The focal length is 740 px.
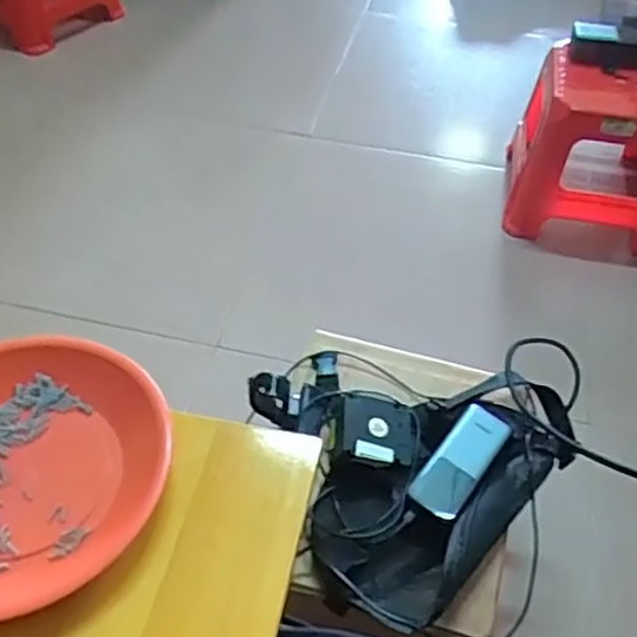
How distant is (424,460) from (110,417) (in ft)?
1.293

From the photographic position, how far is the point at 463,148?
8.100ft

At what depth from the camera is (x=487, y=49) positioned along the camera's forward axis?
195.4 centimetres

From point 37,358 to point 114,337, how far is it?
73.8 cm

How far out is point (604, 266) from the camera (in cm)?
144.1

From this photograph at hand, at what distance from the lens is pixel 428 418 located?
84.1 centimetres

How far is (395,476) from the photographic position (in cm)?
79.0

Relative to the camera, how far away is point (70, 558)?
18.29 inches

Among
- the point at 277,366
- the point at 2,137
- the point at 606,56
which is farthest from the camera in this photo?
the point at 2,137

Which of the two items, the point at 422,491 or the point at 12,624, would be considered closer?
the point at 12,624

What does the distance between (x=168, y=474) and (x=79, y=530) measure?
0.063 meters

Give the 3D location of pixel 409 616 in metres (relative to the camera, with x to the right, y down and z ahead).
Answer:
(0.089, 0.288, 0.722)

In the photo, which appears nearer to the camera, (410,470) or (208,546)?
(208,546)

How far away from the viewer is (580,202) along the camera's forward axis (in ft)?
4.611

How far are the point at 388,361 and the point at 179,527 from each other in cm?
48.9

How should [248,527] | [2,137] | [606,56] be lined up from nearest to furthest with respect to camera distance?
[248,527], [606,56], [2,137]

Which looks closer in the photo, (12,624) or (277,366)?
(12,624)

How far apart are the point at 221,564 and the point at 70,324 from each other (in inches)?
35.79

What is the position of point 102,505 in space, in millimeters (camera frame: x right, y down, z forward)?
(-139, 120, 487)

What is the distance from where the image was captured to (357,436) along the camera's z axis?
2.552 feet

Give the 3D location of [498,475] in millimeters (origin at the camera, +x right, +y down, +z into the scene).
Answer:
(190, 166, 779)

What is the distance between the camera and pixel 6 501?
19.17 inches

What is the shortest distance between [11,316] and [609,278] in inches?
43.14
